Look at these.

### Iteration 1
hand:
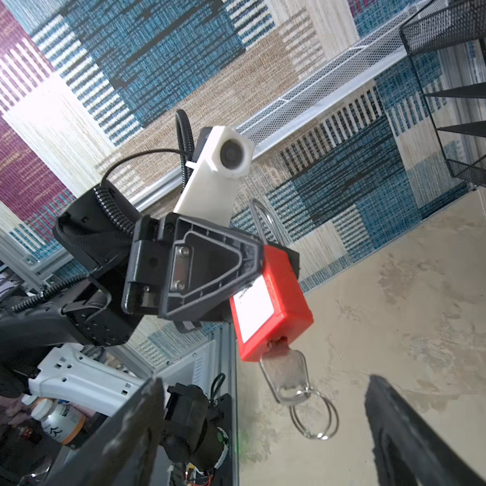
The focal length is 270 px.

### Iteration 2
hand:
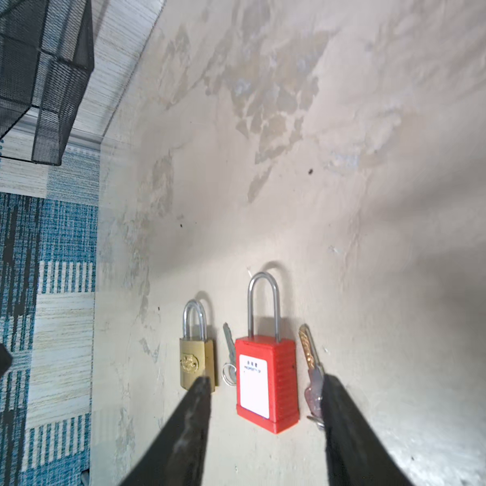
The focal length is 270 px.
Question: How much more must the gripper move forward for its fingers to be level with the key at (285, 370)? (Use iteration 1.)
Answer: 2.6 cm

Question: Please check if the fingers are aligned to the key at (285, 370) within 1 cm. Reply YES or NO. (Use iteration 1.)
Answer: NO

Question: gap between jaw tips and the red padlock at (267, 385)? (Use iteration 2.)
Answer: 7.4 cm

